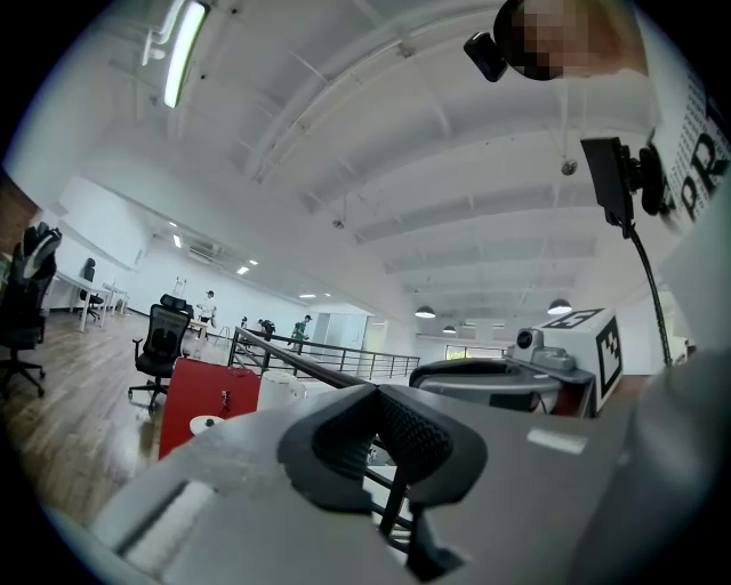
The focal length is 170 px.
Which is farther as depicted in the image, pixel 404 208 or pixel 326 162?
pixel 404 208

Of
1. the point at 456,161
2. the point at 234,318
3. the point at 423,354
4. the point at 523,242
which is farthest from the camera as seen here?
the point at 423,354

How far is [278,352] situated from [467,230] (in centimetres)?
357.8

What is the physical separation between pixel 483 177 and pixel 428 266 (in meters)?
2.43

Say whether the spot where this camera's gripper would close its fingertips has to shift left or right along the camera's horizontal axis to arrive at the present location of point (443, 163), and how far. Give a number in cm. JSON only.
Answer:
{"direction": "right", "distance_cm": 101.0}

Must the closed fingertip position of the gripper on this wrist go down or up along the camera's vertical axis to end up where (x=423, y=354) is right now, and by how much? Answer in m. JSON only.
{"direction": "down", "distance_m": 1.990}

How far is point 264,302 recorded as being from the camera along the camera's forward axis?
17.630 feet

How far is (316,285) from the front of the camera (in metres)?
3.41

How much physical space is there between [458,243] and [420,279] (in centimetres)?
183.8

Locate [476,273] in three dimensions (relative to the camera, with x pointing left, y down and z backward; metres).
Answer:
(-2.866, -0.625, -4.103)

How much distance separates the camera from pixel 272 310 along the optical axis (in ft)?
17.89

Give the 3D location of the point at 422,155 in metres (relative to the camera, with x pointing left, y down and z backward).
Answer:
(-0.649, -1.715, -1.694)

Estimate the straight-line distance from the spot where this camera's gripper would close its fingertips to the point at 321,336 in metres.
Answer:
5.52

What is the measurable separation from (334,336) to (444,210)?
453.0 centimetres

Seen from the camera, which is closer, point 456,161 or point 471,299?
point 456,161

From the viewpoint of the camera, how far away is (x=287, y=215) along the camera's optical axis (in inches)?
104.27

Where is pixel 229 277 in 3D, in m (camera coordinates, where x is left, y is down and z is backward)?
(4.459, -0.647, -4.622)

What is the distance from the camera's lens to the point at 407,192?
2487mm

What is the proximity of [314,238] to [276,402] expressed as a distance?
10.211ft

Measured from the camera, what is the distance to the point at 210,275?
4172 mm

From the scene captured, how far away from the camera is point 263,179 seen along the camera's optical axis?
2.15 meters

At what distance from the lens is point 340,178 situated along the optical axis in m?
2.15

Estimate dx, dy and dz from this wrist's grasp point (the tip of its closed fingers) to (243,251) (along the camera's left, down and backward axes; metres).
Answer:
(1.841, -0.722, -2.064)

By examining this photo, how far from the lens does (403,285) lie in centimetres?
565.8

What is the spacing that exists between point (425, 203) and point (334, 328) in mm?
4338

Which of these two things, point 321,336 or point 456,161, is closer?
point 456,161

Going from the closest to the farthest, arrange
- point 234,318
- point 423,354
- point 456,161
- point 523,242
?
point 456,161 < point 523,242 < point 234,318 < point 423,354
